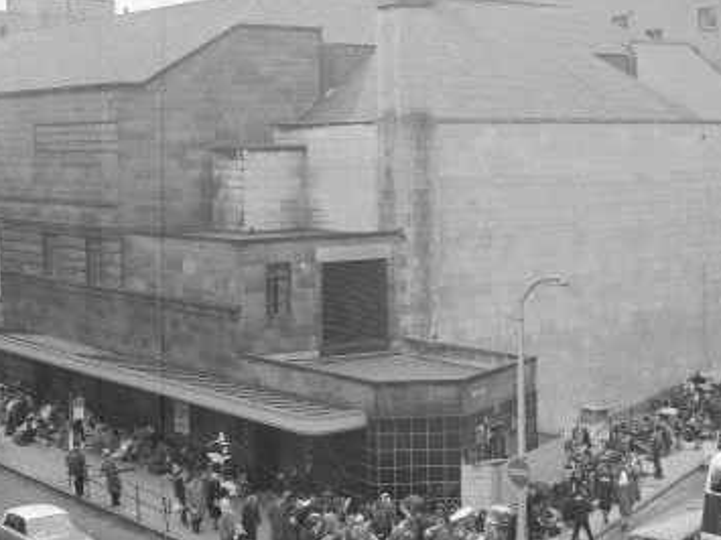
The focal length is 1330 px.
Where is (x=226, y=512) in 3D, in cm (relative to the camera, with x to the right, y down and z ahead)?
(-336, 612, 3391)

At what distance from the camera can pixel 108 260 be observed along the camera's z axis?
5300 cm

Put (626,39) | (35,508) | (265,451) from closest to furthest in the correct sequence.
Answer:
(35,508)
(265,451)
(626,39)

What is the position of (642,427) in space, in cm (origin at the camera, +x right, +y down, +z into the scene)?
(1000, 558, 4654)

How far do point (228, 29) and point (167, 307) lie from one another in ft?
40.6

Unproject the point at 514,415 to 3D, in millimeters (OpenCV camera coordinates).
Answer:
(4742, 4460, 40585)

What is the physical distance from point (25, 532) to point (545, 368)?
75.4 ft

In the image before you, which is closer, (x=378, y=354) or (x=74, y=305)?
(x=378, y=354)

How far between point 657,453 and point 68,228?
1050 inches

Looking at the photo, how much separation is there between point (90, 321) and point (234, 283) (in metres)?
11.6

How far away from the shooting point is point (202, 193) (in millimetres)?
52945

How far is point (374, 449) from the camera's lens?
3802cm

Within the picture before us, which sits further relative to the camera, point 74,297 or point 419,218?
point 74,297

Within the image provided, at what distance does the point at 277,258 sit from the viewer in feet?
146

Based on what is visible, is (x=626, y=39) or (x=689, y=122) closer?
(x=689, y=122)

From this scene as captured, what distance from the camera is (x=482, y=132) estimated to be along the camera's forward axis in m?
47.9

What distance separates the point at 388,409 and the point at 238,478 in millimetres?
6322

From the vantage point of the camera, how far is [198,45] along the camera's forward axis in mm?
53846

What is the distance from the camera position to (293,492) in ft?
126

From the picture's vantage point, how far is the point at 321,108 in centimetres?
5330

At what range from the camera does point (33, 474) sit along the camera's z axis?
43.5 meters

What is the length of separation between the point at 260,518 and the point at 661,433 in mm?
14694

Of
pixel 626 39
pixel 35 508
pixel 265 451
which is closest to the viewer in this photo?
pixel 35 508
